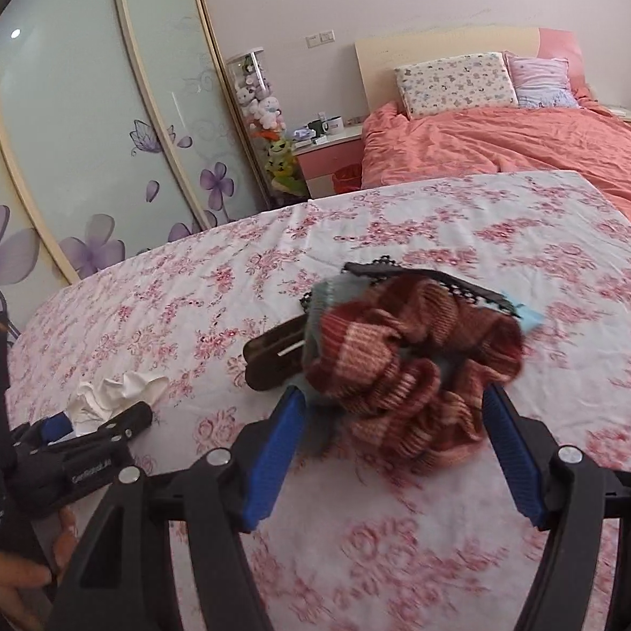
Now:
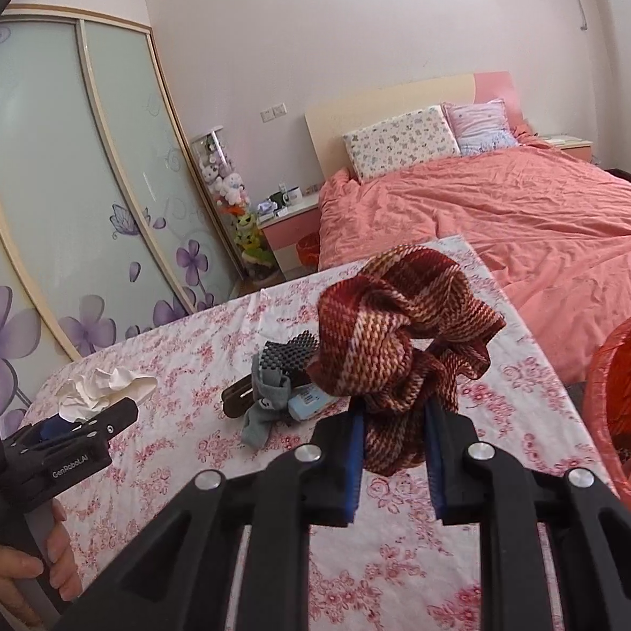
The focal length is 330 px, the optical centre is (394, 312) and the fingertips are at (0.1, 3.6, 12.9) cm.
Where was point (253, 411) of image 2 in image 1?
[303, 378]
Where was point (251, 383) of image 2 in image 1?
[302, 333]
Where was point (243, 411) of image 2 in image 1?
[280, 380]
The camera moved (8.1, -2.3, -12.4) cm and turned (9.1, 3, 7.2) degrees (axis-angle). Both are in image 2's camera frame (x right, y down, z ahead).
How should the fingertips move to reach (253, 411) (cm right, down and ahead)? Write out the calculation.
In image 1: (303, 378)
Lens distortion: too large to triangulate
Estimated depth ≈ 27.0 cm
Right of the camera ≈ -12.8 cm
Down from the camera ≈ 9.0 cm
From the fingertips = (right, down, depth) − fingertips = (-12.8, 9.0, 27.0) − (0.1, 3.6, 12.9) = (-12.9, 5.4, 14.1) cm
Is that point where the fingertips would close? no
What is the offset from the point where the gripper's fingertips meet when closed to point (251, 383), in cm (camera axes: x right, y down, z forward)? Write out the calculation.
In image 1: (302, 333)
Lens distortion: too large to triangulate
Estimated depth ≈ 28.9 cm
Right of the camera ≈ -13.7 cm
Down from the camera ≈ 6.8 cm
From the fingertips = (right, down, depth) − fingertips = (-13.7, 6.8, 28.9) − (0.1, 3.6, 12.9) = (-13.8, 3.2, 16.0) cm
Is that point where the fingertips would close? no
